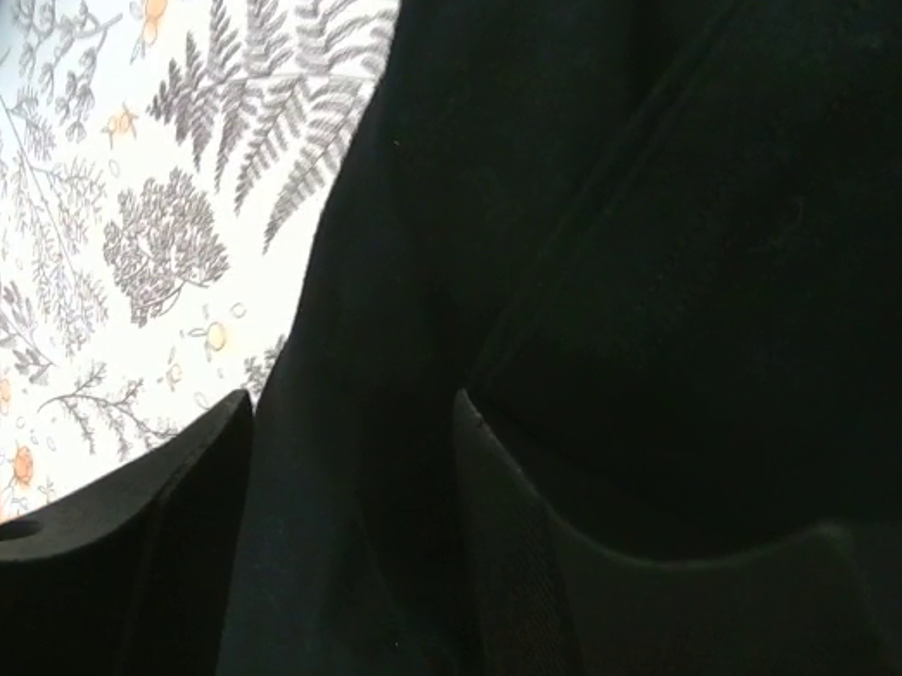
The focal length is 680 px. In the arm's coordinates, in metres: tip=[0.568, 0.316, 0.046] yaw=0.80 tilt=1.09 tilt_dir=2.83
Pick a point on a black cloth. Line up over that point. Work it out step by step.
Black cloth: at (536, 241)
Spot straight below the gripper: (371, 402)
Offset right in the picture ≈ 0.037 m
Offset up in the picture ≈ 0.035 m
Picture right, in the arm's axes = (cos(yaw), sin(yaw)) = (cos(0.80), sin(0.80)) = (0.697, 0.717)
Picture up, in the arm's axes = (-sin(yaw), cos(yaw)) = (-0.717, 0.697)
Move = offset right × picture right + offset up × picture up = 0.037 × (0.697, 0.717) + 0.035 × (-0.717, 0.697) = (0.001, 0.051) m
Goal = tip + move = (0.568, 0.316) + (0.001, 0.051) = (0.569, 0.367) m
Distance to move = √(0.001² + 0.051²) = 0.051 m
Lined up before moving (within 0.02 m)? 0.051 ≥ 0.02, so no
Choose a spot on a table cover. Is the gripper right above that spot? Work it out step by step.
Table cover: at (71, 213)
Spot straight below the gripper: (371, 402)
Offset right in the picture ≈ -0.171 m
Offset up in the picture ≈ 0.068 m
Picture right, in the arm's axes = (cos(yaw), sin(yaw)) = (cos(0.80), sin(0.80)) = (0.697, 0.717)
Picture up, in the arm's axes = (-sin(yaw), cos(yaw)) = (-0.717, 0.697)
Move = offset right × picture right + offset up × picture up = -0.171 × (0.697, 0.717) + 0.068 × (-0.717, 0.697) = (-0.168, -0.075) m
Goal = tip + move = (0.568, 0.316) + (-0.168, -0.075) = (0.400, 0.241) m
Distance to move = √((-0.168)² + (-0.075)²) = 0.184 m
Lined up (within 0.02 m)? 0.184 ≥ 0.02, so no
